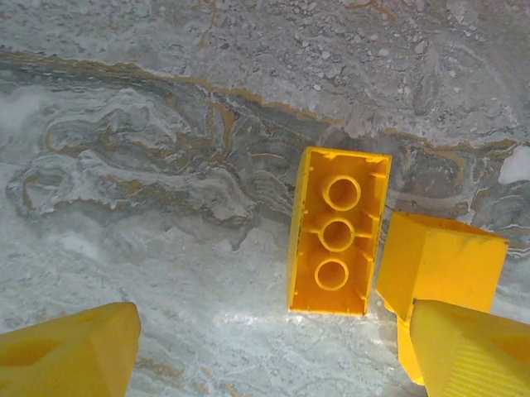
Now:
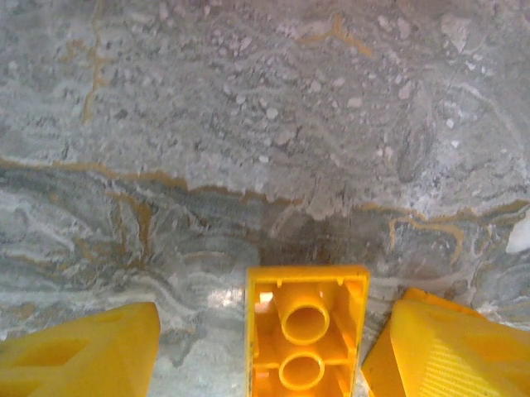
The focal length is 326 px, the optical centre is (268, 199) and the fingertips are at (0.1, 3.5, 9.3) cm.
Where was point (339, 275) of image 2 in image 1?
[368, 156]
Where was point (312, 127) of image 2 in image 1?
[353, 67]
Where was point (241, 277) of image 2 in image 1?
[292, 177]
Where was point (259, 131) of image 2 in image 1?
[316, 66]
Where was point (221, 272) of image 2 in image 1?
[278, 172]
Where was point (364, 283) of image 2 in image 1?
[387, 164]
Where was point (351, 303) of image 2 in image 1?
[376, 185]
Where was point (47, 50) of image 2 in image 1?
[185, 0]
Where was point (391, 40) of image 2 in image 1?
[410, 12]
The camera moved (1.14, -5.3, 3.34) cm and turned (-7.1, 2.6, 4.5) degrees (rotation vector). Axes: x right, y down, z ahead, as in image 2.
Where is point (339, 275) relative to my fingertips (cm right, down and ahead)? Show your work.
Match in image 1: (368, 156)
Lens distortion: small
Corrected for the turn = (368, 156) rotated by (7.1, -2.6, -4.5) degrees = (349, 108)
Disparity in y = 108 - 275 = -167 px
Pixels from centre = 108 - 199 = -91 px
Depth = (focal length * move down - pixels from centre * move ahead) / disparity = (326 * (-5.3) - (-91) * 3.34) / (-167) = (-1727.8 - (-303.94)) / (-167) = -1423.86 / (-167) = 8.5 cm
Right of the camera = (x - centre x) * depth / focal length = (339 - 268) * 8.5 / 326 = 1.9 cm
Down from the camera = (y - centre y) * depth / focal length = (275 - 199) * 8.5 / 326 = 2.0 cm
From the fingertips = (right, down, depth) - fingertips = (1.9, 2.0, 8.5) - (0.1, 3.5, 9.3) = (1.8, -1.5, -0.8) cm
Would closing now pinch that exact spot? maybe
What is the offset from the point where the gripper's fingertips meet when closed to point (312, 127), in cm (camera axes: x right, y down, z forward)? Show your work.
Match in image 1: (353, 67)
Lens distortion: small
Corrected for the turn = (353, 67) rotated by (7.1, -2.6, -4.5) degrees = (329, 13)
Disparity in y = 13 - 127 = -114 px
Pixels from centre = 13 - 199 = -186 px
Depth = (focal length * move down - pixels from centre * move ahead) / disparity = (326 * (-5.3) - (-186) * 3.34) / (-114) = (-1727.8 - (-621.24)) / (-114) = -1106.56 / (-114) = 9.7 cm
Right of the camera = (x - centre x) * depth / focal length = (312 - 268) * 9.7 / 326 = 1.3 cm
Down from the camera = (y - centre y) * depth / focal length = (127 - 199) * 9.7 / 326 = -2.1 cm
From the fingertips = (right, down, depth) - fingertips = (1.3, -2.1, 9.7) - (0.1, 3.5, 9.3) = (1.2, -5.6, 0.4) cm
Would closing now pinch that exact spot? no
